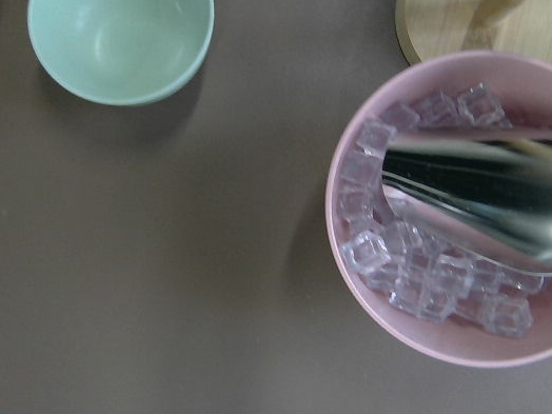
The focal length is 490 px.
The camera sees the point at (x=162, y=153) at a depth of 39.6 cm.
The actual distance between the point at (x=44, y=82) and the point at (x=328, y=380) is close to 33.3 cm.
In camera coordinates, the point at (x=490, y=274) has a depth of 33.6 cm.
Looking at the point at (x=415, y=376) and the point at (x=391, y=280), the camera sits closer to the point at (x=391, y=280).
